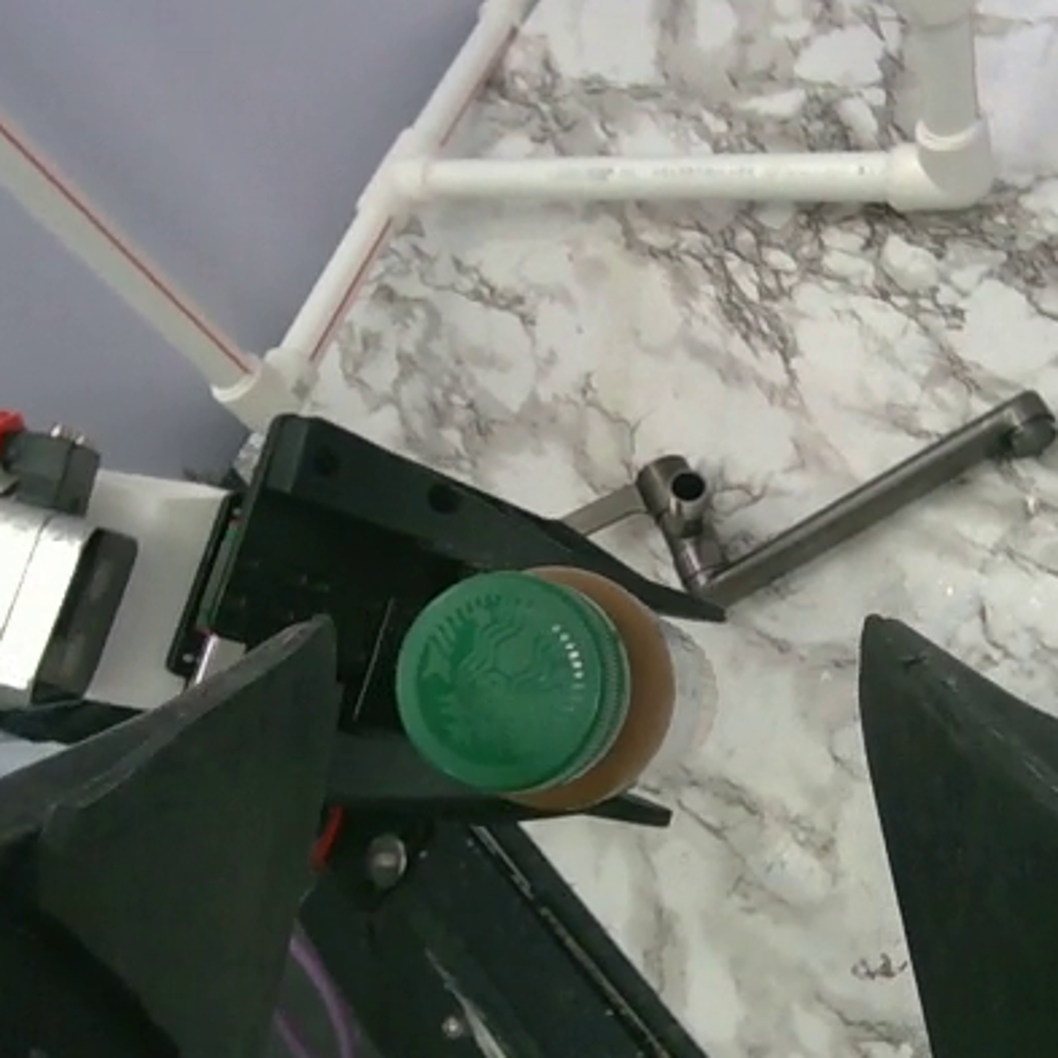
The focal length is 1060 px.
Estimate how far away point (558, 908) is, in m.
0.56
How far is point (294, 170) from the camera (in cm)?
75.2
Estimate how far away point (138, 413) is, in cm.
76.4
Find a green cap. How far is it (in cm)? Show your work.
Position in the image: (510, 679)
Edges: (397, 683), (628, 683)
Apparent size = 628 - 397 = 231 px
True size ≈ 4.3 cm
Distance = focal length × true size / apparent size = 1060 × 4.3 / 231 = 19.7 cm
